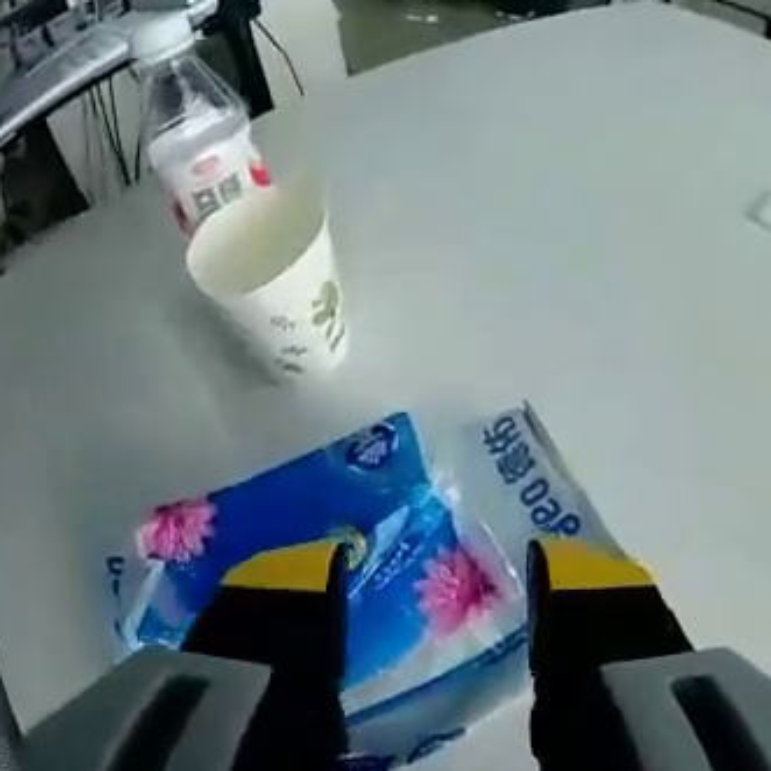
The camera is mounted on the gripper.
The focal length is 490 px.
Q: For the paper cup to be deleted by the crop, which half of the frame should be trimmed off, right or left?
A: Left
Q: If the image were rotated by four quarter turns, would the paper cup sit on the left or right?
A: Left
